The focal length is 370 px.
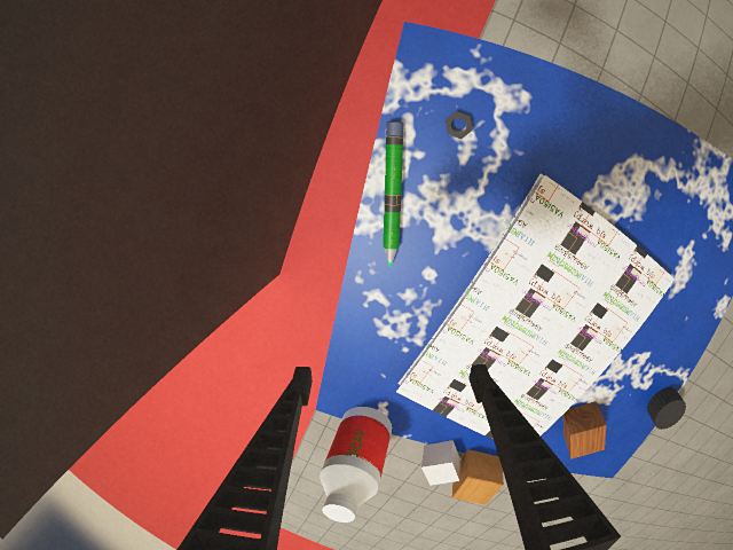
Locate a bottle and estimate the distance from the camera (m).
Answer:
(355, 462), 0.308 m

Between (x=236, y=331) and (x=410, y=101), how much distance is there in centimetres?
141.8

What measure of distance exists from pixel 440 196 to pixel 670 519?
2.204 ft

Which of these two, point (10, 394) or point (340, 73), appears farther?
point (340, 73)

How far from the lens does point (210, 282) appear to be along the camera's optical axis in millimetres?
797

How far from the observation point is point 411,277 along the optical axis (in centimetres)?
31.9

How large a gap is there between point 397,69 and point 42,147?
0.350 meters

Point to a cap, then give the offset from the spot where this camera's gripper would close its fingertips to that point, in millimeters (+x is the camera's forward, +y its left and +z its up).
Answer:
(665, 408), offset (126, -311, -100)

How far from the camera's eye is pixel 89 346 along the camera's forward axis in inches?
17.37

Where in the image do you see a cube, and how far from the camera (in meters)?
(441, 463), 0.350 meters

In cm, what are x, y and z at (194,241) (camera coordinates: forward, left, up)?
(65.1, 33.2, 6.5)

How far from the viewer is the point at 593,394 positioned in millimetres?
322

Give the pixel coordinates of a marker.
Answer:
(393, 188)

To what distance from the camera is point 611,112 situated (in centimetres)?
23.2

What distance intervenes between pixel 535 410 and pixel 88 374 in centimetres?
62.8

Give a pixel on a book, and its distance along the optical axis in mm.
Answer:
(540, 313), 290 mm

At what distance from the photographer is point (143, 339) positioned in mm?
596

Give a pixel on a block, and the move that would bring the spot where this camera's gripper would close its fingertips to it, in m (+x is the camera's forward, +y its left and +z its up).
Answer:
[584, 430], offset (0.138, -0.205, -0.110)

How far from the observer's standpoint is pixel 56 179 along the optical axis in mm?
285

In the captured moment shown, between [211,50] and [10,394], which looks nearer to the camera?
[10,394]

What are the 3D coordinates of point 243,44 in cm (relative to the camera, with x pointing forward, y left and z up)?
(48.9, 19.9, 37.3)

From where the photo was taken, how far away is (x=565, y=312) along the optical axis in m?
0.285

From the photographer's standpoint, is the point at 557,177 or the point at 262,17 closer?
the point at 557,177
